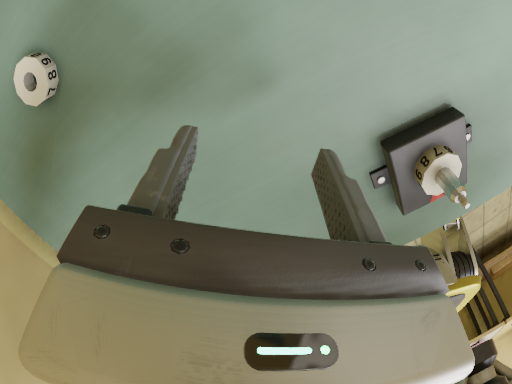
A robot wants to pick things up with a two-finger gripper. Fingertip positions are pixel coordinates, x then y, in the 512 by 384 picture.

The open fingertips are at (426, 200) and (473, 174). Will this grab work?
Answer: Yes

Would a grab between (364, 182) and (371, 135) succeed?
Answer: No

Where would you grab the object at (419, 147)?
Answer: [[429, 209], [470, 159]]

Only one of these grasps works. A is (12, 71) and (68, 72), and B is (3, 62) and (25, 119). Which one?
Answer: A

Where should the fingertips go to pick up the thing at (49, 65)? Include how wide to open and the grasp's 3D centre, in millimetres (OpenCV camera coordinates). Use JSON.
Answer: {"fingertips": [[28, 45], [49, 109]], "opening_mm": 76, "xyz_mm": [-223, -117, 183]}

